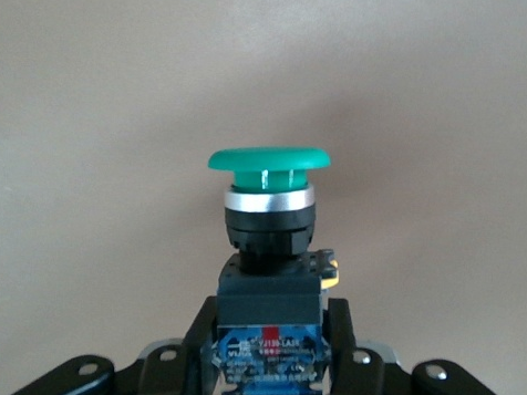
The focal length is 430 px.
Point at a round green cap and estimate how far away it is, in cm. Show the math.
Pixel: (264, 169)
Edges: (269, 147), (269, 193)
Size in the image = 193 - 147 = 46 px
True size ≈ 1.4 cm
Depth = focal length · true size / size in the image = 430 · 1.4 / 46 = 13.1 cm
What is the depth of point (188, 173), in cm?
34.9
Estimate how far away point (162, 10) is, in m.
0.315
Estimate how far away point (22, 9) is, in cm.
31.5
